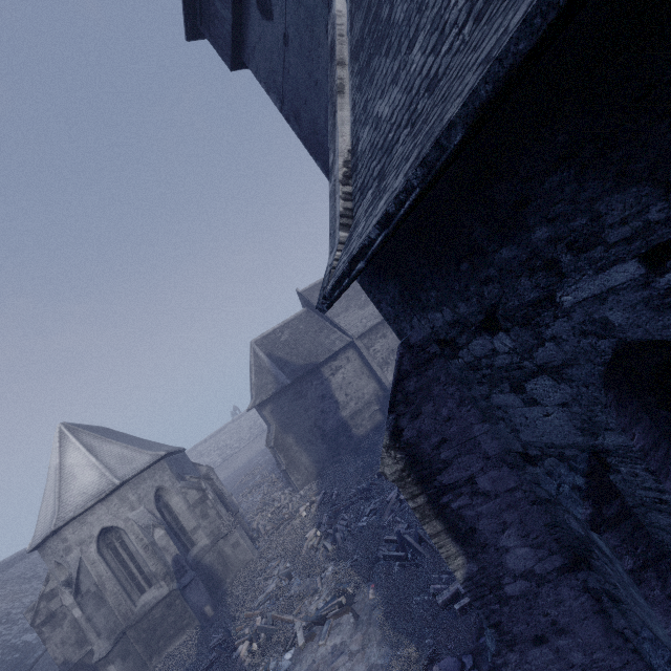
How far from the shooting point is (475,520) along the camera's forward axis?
4.16 metres

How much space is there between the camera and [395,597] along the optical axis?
898cm

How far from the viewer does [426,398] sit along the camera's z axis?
4102 mm

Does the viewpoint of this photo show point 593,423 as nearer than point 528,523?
Yes

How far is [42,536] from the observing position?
49.8 ft

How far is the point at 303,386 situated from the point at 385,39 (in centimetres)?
2263

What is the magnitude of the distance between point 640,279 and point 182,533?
20.9m

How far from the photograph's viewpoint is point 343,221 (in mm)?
4191

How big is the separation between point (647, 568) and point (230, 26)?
11.3 meters

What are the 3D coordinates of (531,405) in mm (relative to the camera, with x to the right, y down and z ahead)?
(1904, 679, 3268)

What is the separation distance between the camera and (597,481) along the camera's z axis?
2988 mm

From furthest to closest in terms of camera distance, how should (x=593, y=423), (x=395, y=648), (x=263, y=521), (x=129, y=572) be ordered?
(x=263, y=521), (x=129, y=572), (x=395, y=648), (x=593, y=423)

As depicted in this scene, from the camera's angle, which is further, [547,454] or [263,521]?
[263,521]

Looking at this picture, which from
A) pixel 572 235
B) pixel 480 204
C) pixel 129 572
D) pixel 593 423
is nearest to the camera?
pixel 572 235

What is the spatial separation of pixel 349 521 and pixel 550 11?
1678cm

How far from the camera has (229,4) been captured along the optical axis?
23.5 feet

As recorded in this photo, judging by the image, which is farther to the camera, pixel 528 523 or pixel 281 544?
pixel 281 544

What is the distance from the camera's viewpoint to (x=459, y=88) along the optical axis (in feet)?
6.10

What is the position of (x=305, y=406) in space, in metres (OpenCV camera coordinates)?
(-2.19, 5.18, 24.58)

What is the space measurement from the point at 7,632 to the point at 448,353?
3051 centimetres

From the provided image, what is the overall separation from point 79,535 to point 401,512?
1412 centimetres

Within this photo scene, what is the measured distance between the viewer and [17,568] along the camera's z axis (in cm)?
2794

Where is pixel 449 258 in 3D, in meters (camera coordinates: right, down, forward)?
(1.06, -0.72, 3.11)
